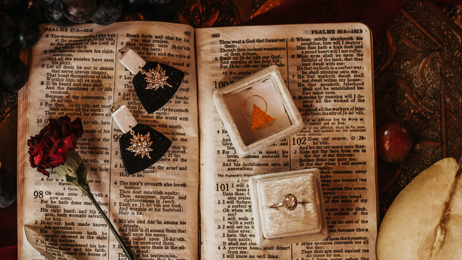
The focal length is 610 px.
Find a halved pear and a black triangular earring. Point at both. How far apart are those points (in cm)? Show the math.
Halved pear: at (438, 234), depth ≈ 37.1 cm
Black triangular earring: at (138, 142), depth ≈ 38.6 cm
Offset across the image ≈ 19.1 cm
Depth offset = 38.6 − 37.1 = 1.5 cm
Straight-line distance = √(offset across the image² + depth offset²) = √(19.1² + 1.5²) = 19.2 cm
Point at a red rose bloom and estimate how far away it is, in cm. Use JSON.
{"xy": [54, 143], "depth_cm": 34.9}
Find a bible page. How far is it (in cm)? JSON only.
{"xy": [124, 196], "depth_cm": 38.9}
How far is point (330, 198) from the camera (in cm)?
38.8
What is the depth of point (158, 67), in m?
0.39
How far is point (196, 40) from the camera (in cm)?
39.8
